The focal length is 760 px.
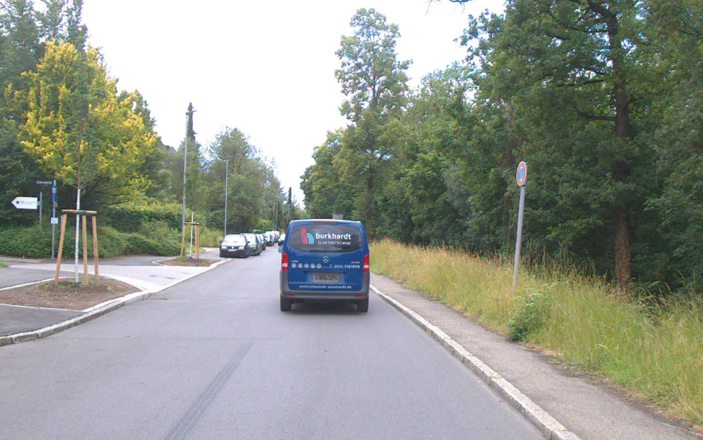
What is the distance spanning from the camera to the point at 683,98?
20.5 metres

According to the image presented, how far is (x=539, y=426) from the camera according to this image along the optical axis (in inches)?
257

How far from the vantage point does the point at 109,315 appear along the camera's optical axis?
15.4m

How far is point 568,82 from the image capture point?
2920 cm

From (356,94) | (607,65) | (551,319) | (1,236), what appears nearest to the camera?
(551,319)

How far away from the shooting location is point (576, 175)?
26.5m

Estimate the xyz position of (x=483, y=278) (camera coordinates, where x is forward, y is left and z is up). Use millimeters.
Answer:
(17233, -3009, -1257)

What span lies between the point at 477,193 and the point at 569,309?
90.4 feet

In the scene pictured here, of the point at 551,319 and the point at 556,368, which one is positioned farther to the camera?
the point at 551,319

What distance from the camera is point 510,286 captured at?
14.8 meters

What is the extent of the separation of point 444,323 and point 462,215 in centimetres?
3227

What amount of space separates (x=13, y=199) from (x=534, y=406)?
29084 mm

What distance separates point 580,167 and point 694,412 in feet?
70.0

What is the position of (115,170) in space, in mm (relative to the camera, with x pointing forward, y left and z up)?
(34224, 10584, 2083)

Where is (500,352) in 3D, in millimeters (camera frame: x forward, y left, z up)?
(10728, -2127, -1803)

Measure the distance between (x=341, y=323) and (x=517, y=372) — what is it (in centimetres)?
622

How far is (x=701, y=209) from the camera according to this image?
22700mm

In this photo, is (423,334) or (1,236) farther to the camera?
(1,236)

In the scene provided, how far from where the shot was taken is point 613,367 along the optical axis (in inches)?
348

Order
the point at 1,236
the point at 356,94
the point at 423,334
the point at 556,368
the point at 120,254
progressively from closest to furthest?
the point at 556,368 < the point at 423,334 < the point at 1,236 < the point at 120,254 < the point at 356,94

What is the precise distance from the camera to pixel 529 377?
28.8 feet

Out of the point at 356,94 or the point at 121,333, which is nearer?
the point at 121,333

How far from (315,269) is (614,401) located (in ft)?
25.9
